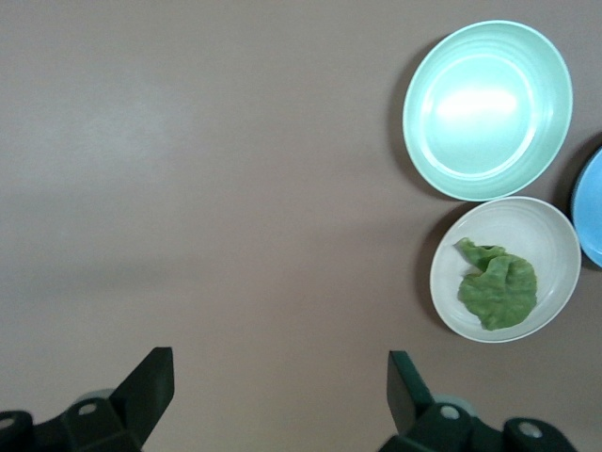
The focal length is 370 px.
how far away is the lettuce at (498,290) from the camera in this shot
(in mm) 474 mm or so.
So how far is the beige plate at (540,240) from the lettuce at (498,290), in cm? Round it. About 9 cm apart.
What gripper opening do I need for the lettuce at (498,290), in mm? About 102 mm.
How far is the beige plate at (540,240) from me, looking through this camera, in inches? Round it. It's about 19 in away.
